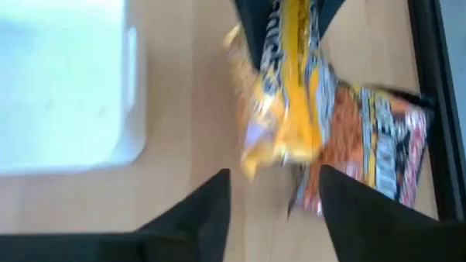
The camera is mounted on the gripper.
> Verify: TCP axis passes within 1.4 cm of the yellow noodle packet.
no
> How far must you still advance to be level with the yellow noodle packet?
Approx. 3.4 cm.
